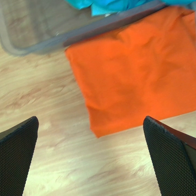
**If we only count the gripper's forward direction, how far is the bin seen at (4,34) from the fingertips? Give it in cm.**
21.2 centimetres

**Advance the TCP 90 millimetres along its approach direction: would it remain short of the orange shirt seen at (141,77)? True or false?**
true

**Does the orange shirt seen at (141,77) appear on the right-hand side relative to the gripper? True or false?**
true

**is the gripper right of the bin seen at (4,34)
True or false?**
true

